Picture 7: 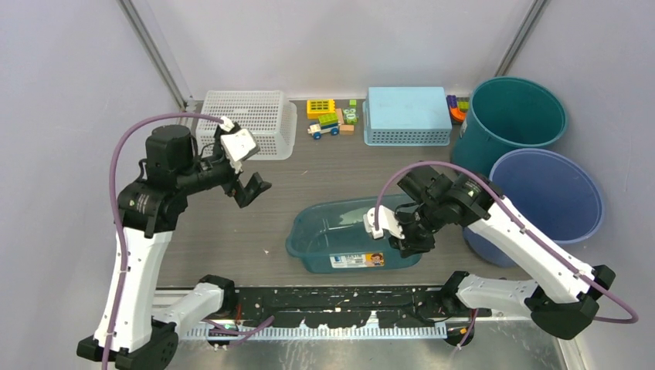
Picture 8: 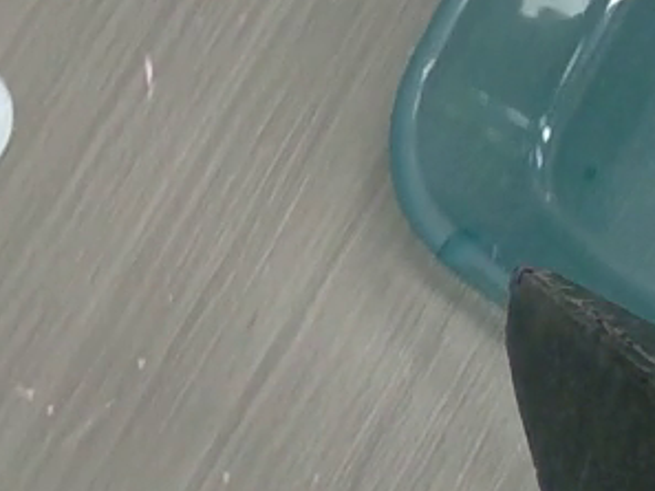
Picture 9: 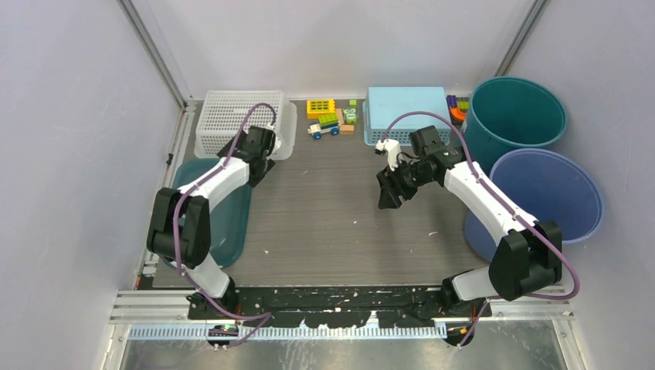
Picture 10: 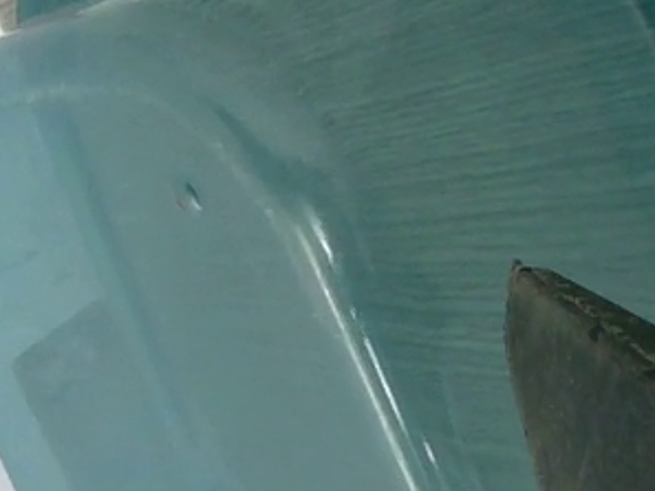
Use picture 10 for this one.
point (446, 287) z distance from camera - 261 mm
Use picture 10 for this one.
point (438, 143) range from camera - 240 mm
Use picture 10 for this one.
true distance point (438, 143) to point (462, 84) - 19 mm
